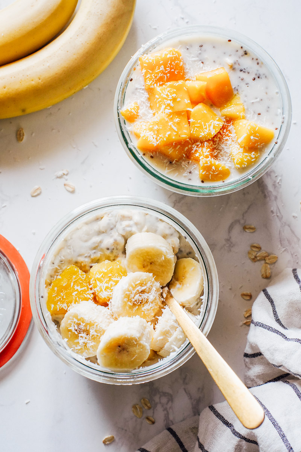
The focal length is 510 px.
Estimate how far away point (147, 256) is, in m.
0.28
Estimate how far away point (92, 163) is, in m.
0.34
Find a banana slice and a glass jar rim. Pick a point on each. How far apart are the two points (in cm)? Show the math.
Banana slice: pixel (125, 344), depth ~ 26.9 cm
Glass jar rim: pixel (40, 282), depth ~ 30.0 cm
Offset in the image plane ~ 5.9 cm
Depth offset = 30.0 - 26.9 = 3.1 cm
Total distance = sqrt(offset in the image plane**2 + depth offset**2) = sqrt(5.9**2 + 3.1**2) = 6.7 cm
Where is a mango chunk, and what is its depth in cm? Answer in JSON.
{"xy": [164, 131], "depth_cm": 28.6}
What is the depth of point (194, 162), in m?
0.30
